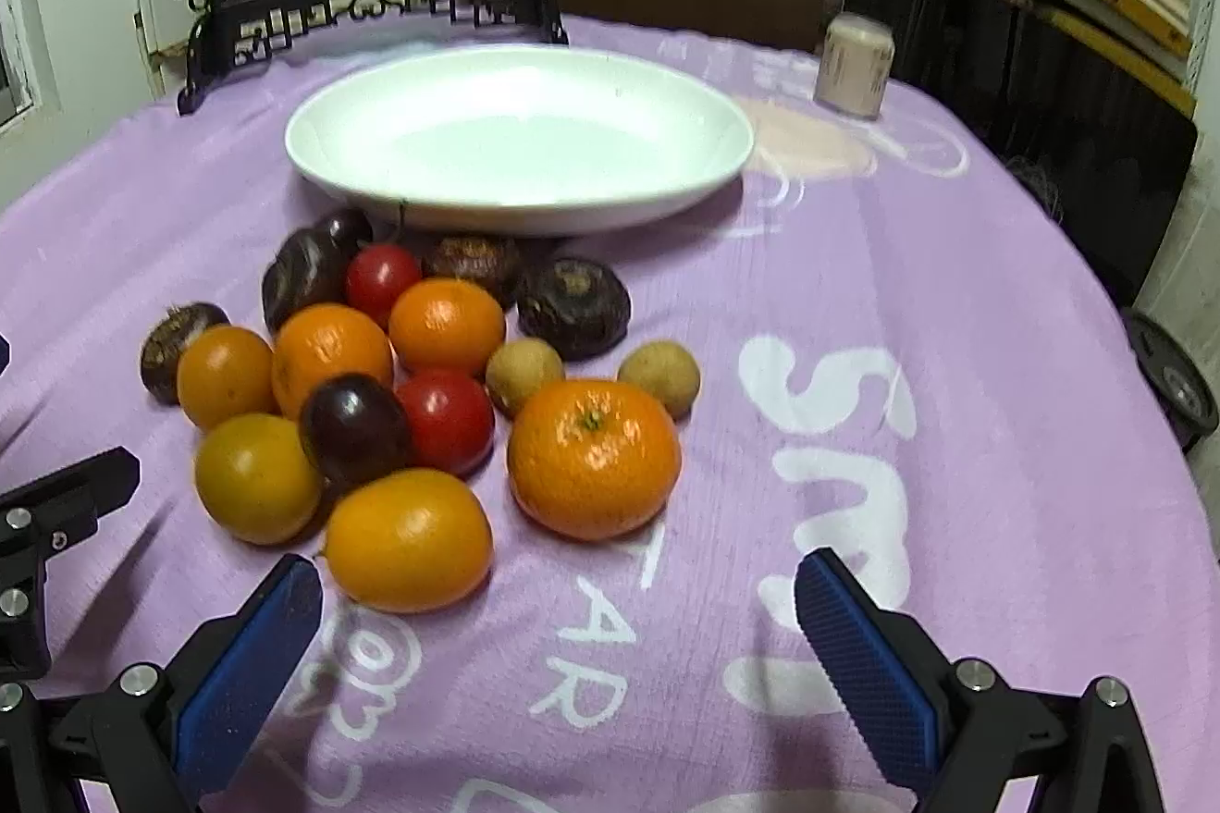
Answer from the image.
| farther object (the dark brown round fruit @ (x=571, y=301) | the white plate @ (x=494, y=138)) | The white plate. |
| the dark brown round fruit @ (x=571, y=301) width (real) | 39mm. |
